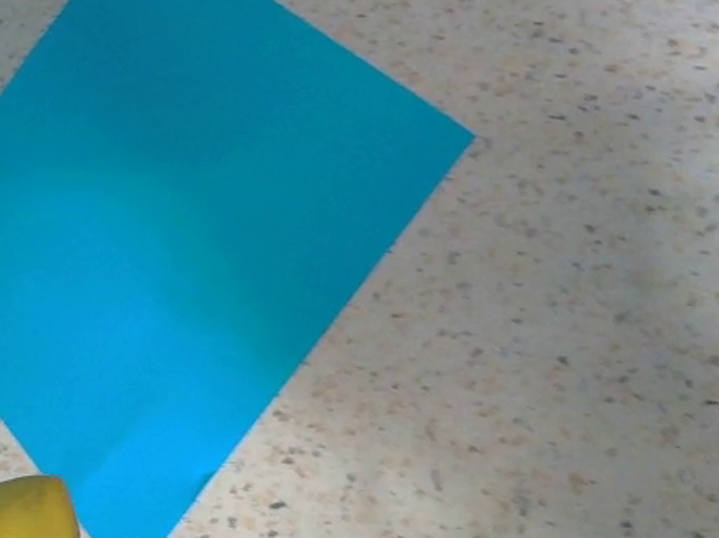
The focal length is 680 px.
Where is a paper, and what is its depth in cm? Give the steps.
Position in the image: (189, 179)
Edges: (4, 419), (303, 25)
Apparent size = √((303 - 4)² + (419 - 25)²) = 495 px
Physical size ≈ 19.3 cm
Depth = focal length · physical size / apparent size = 680 · 19.3 / 495 = 26.5 cm
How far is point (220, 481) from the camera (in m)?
0.23
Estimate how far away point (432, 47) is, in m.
0.23
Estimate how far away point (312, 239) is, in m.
0.23
